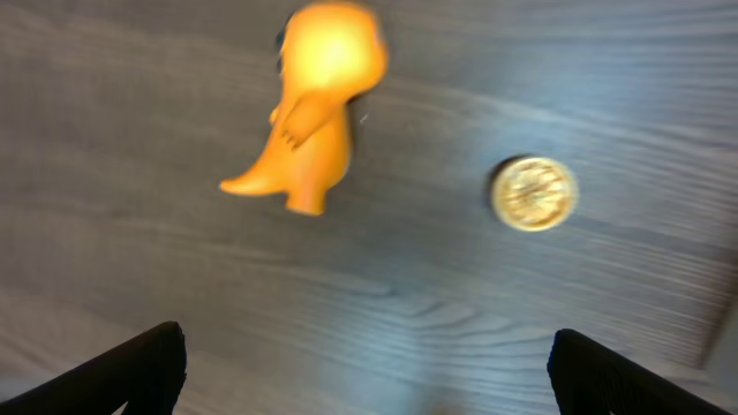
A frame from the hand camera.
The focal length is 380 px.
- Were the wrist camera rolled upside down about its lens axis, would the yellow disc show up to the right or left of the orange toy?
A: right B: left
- B
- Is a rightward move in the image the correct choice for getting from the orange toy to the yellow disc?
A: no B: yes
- B
